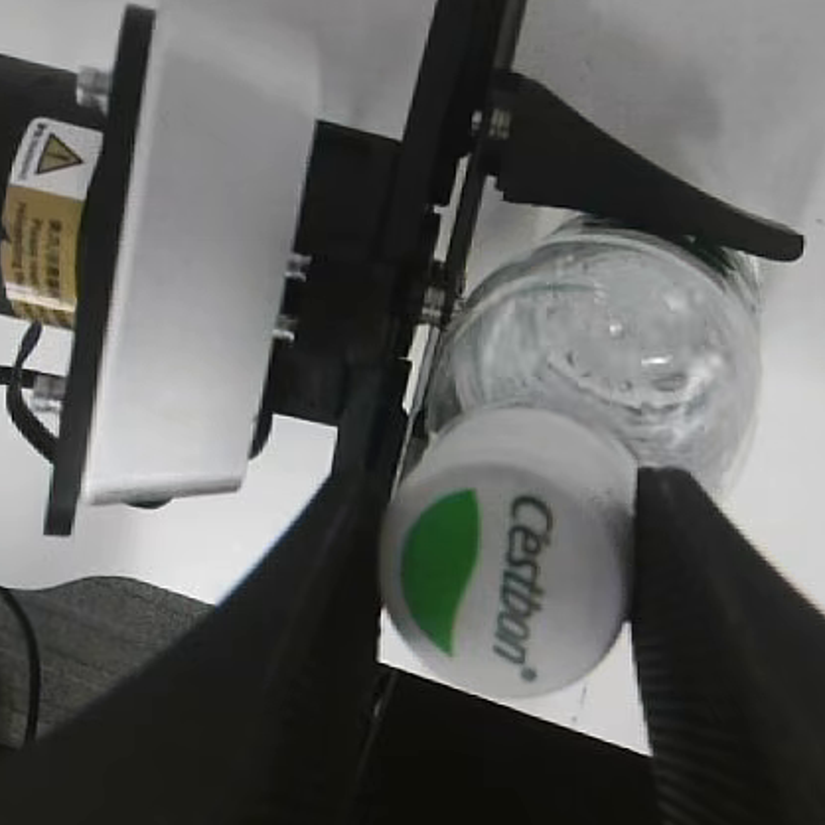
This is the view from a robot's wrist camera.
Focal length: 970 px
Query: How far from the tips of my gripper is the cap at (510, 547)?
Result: About 1.5 centimetres straight-line.
